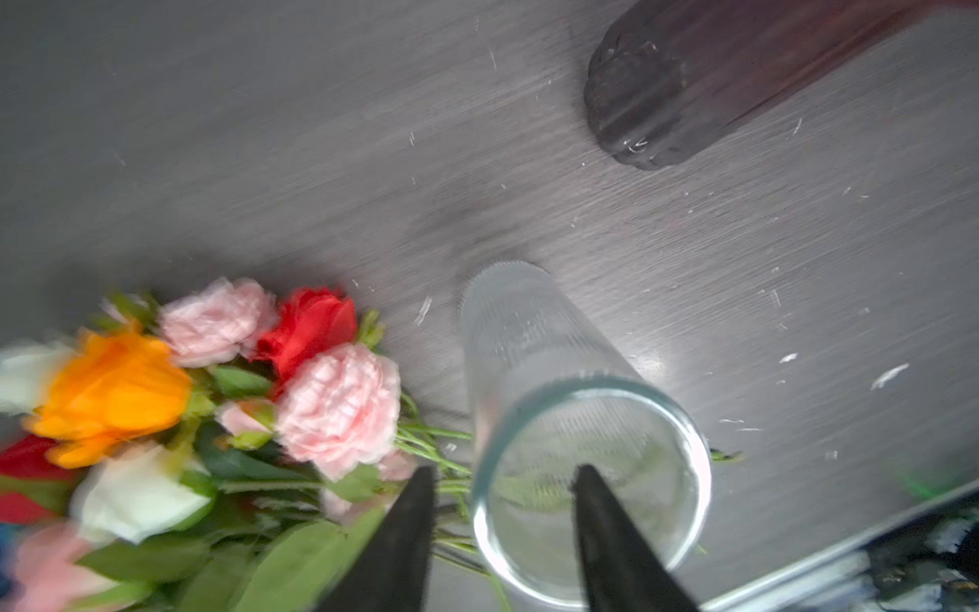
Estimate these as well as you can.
Would the white rose at <130, 500> be cut away before the middle if you cropped the photo bit by bit from its left side? Answer: yes
Would a rule saying the gripper must be to the left of the pink ruffled bloom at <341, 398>, in the camera's view, be satisfied? Answer: no
Between the pink ruffled bloom and the image centre, which has the larger pixel x-coordinate, the centre or the object? Answer: the centre
